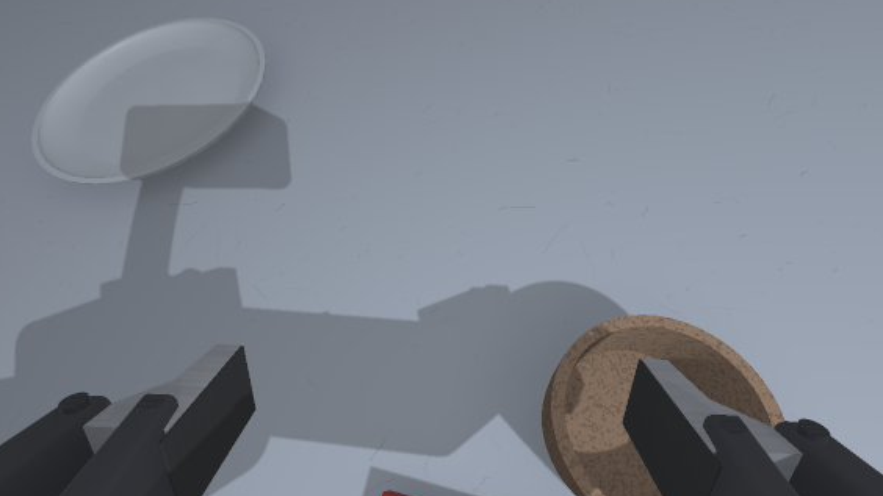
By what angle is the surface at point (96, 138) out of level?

0 degrees

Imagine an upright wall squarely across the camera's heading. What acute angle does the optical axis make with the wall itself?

30 degrees

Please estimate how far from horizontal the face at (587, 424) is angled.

0 degrees

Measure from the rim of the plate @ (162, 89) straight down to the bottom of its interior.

0.8 cm

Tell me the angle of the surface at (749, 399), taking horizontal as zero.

89 degrees

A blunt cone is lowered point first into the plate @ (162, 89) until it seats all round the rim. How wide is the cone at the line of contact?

14.3 cm

